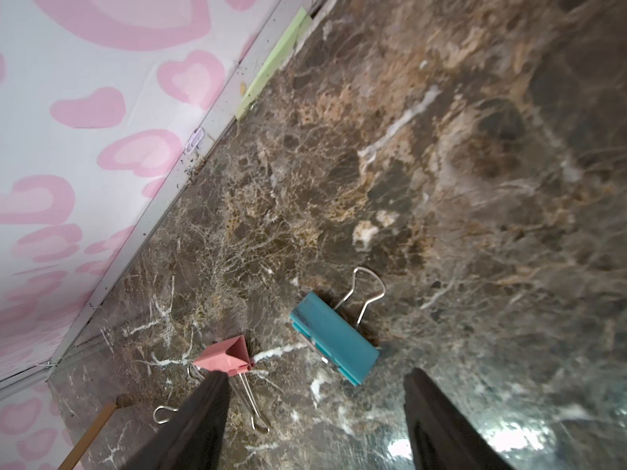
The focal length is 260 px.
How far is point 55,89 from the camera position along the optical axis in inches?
5.53

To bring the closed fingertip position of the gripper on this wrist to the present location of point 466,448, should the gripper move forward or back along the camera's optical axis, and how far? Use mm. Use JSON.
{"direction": "back", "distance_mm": 33}

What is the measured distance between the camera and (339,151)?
5.51 inches

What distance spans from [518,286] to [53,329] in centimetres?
66.7

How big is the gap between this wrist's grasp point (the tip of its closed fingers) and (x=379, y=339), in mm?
66

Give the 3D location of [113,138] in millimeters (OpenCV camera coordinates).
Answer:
(-142, -64, 185)

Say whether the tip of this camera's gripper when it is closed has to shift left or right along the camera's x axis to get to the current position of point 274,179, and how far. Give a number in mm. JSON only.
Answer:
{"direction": "left", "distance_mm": 24}

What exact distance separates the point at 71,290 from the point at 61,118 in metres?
0.319

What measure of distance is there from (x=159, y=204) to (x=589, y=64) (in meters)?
0.305

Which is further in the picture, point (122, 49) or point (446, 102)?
point (122, 49)

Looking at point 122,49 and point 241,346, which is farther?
point 241,346

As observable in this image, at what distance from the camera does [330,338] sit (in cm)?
14.5

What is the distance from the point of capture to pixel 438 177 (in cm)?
11.9

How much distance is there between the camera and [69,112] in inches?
6.10

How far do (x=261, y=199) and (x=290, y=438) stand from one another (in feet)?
0.570

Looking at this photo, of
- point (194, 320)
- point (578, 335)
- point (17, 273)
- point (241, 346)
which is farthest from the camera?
point (17, 273)

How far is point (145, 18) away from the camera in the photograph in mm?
134

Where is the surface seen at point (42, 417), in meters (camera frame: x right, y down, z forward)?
(-0.656, 0.412, 0.629)

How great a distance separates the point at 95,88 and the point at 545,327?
0.829 feet

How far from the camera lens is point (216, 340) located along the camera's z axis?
230 millimetres

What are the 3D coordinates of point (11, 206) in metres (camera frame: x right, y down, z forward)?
(-0.221, -0.020, 0.191)

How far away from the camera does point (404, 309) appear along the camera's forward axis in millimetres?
139

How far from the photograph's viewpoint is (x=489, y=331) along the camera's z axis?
0.120 metres

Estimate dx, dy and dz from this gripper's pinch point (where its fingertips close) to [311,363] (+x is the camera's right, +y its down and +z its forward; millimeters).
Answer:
(-1, 30, 83)

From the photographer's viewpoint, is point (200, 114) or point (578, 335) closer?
point (578, 335)

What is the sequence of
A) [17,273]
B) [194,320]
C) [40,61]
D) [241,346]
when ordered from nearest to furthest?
[40,61]
[241,346]
[194,320]
[17,273]

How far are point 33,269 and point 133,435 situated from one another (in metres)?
0.274
